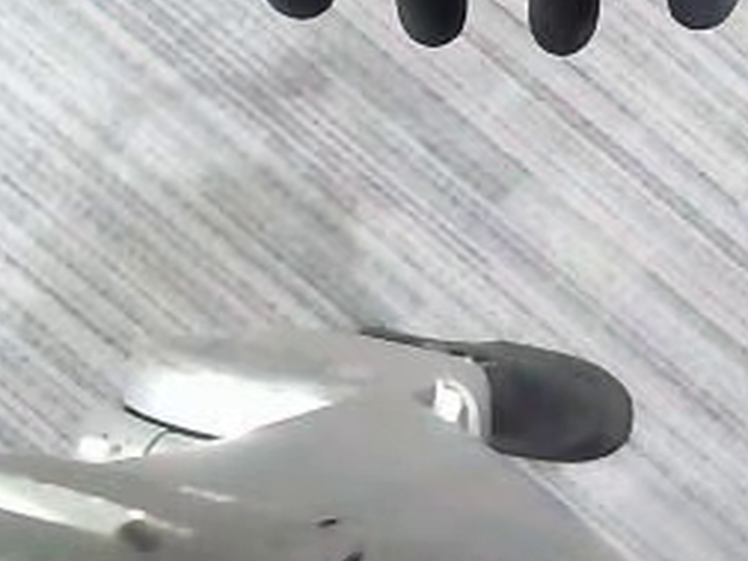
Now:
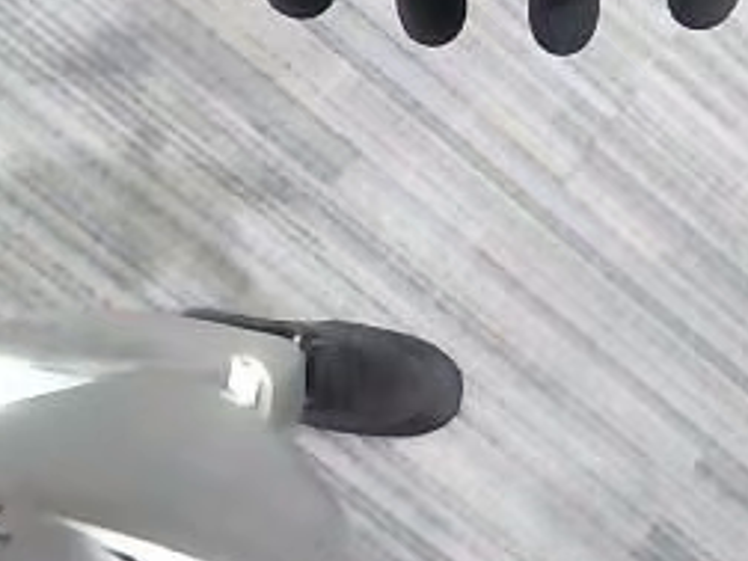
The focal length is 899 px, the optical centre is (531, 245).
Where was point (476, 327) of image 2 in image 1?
[645, 352]
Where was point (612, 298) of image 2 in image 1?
out of view
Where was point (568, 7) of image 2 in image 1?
on the gripper
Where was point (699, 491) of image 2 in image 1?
out of view
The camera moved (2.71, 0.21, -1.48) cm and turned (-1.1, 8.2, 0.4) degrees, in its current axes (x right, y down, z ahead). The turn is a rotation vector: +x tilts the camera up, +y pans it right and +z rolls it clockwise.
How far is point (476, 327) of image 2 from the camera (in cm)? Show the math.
Match in image 1: (645, 352)
Lens distortion: small
Corrected for the turn = (645, 352) rotated by (1.1, -8.2, -0.4) degrees = (516, 333)
Parallax in x = 516 - 476 = 40 px
Pixels from centre = 516 - 531 = -15 px
Depth = (focal length * move right - pixels from centre * move ahead) / parallax = (899 * 2.71 - (-15) * (-1.48)) / 40 = (2436.29 - 22.2) / 40 = 2414.09 / 40 = 60.4 cm
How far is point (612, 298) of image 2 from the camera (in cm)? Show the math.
Match in image 1: out of view, so can't triangulate
Estimated depth ≈ 62.3 cm
